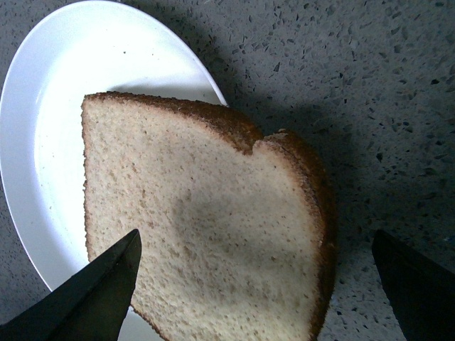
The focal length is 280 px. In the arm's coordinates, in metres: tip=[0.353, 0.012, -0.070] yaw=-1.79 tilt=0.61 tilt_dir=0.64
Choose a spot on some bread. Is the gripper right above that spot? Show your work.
Bread: pixel (229, 205)
Where the gripper would land: (250, 237)
Error right in the picture ~ -0.006 m
Error up in the picture ~ 0.012 m
Picture right, in the arm's axes = (cos(yaw), sin(yaw)) = (cos(-1.79), sin(-1.79)) = (-0.217, -0.976)
Picture up, in the arm's axes = (-sin(yaw), cos(yaw)) = (0.976, -0.217)
Move = error right * picture right + error up * picture up = -0.006 * (-0.217, -0.976) + 0.012 * (0.976, -0.217) = (0.013, 0.003) m
New position = tip + move = (0.353, 0.012) + (0.013, 0.003) = (0.366, 0.015) m
Distance to move = sqrt(0.013**2 + 0.003**2) = 0.013 m
Lined up (within 0.02 m)? 0.013 < 0.02, so yes
